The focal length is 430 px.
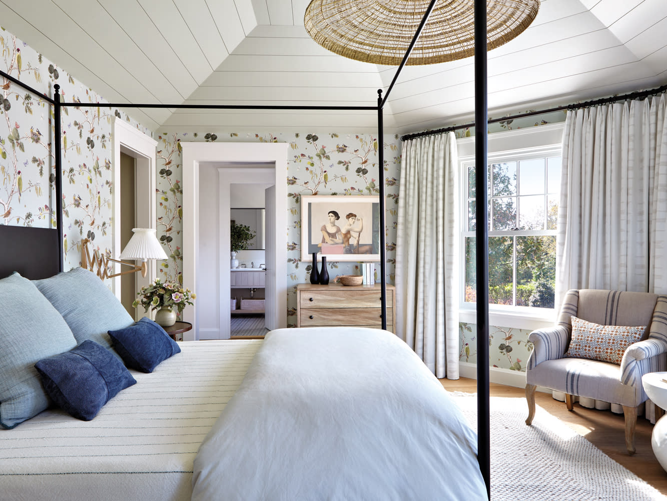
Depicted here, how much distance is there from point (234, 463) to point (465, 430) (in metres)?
0.65

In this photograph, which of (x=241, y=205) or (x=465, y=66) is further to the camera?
(x=241, y=205)

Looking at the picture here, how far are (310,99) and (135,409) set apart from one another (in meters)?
3.07

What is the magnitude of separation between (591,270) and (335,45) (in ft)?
8.32

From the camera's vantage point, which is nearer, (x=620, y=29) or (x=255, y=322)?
(x=620, y=29)

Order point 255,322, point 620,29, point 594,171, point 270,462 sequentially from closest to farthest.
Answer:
point 270,462
point 620,29
point 594,171
point 255,322

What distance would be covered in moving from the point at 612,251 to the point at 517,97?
1425 mm

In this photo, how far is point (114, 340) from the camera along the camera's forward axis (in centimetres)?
188

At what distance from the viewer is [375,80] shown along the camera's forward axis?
366cm

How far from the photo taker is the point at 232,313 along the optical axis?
7111 millimetres

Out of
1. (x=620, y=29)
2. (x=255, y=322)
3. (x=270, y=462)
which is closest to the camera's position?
(x=270, y=462)

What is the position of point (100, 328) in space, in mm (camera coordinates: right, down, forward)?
(-1023, 342, 1904)

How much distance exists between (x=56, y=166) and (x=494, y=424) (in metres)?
3.21

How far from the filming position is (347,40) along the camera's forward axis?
81.1 inches

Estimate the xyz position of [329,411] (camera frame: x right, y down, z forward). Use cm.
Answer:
(-1, 46, 123)

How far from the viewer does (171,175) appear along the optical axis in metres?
4.30

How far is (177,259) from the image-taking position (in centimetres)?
431

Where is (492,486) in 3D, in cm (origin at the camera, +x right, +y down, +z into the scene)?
(79, 117, 212)

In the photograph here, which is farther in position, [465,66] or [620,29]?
[465,66]

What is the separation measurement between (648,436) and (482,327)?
2.33 meters

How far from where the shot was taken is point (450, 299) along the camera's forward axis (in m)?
3.91

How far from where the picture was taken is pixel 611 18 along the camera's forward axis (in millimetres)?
2611

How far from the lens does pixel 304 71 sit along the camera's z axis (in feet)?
11.6
